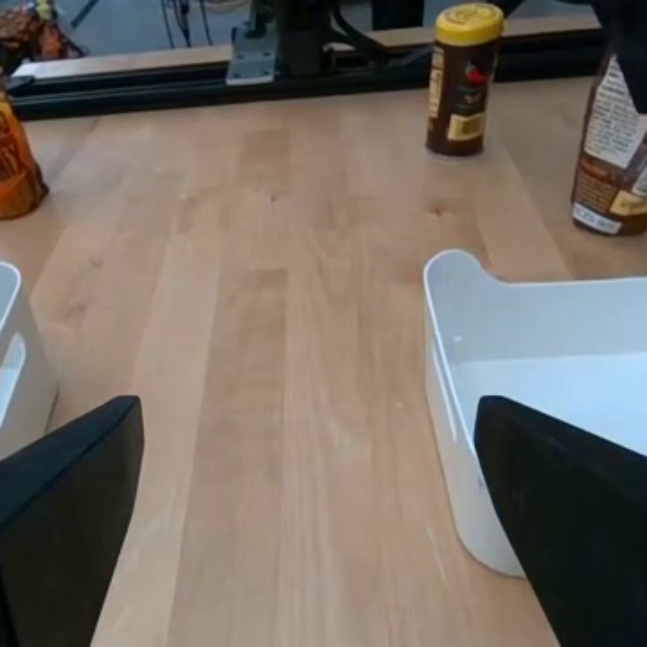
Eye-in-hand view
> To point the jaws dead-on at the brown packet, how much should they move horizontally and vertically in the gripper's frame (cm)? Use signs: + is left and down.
(-22.3, -4.0)
